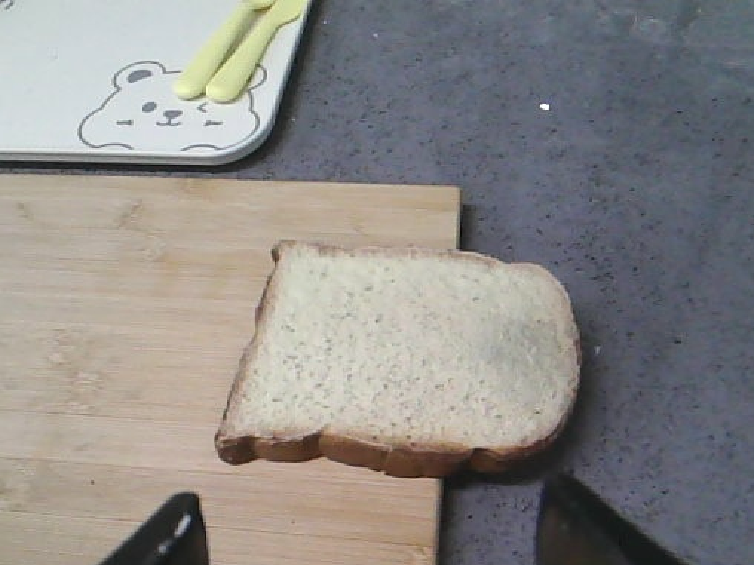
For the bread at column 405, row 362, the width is 13 cm.
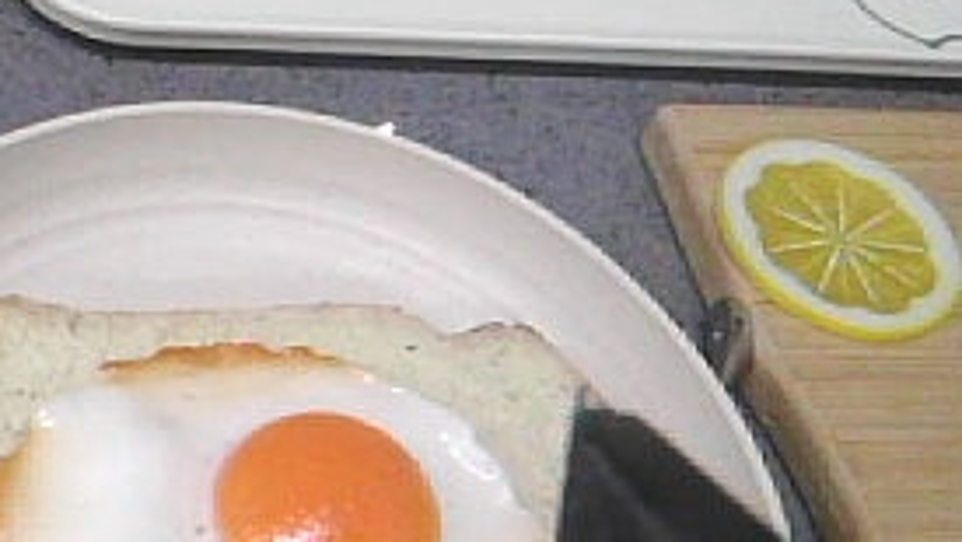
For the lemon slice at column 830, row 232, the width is 6 cm.
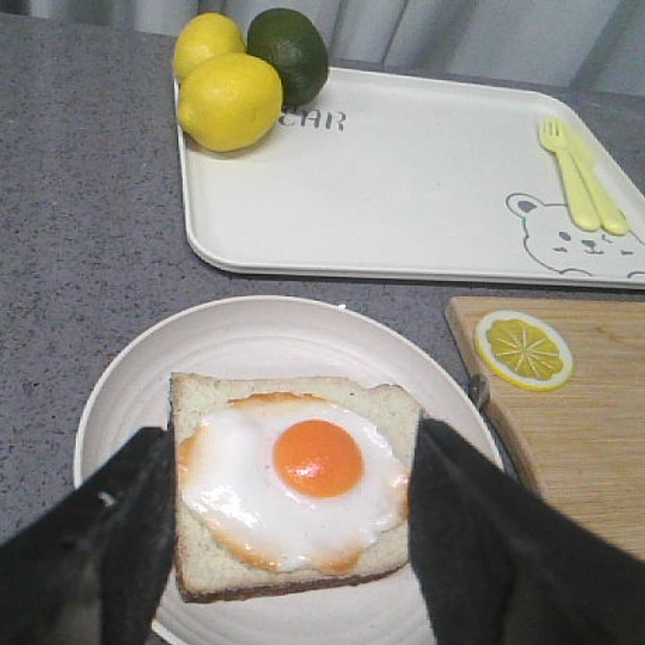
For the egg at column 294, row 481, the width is 9 cm.
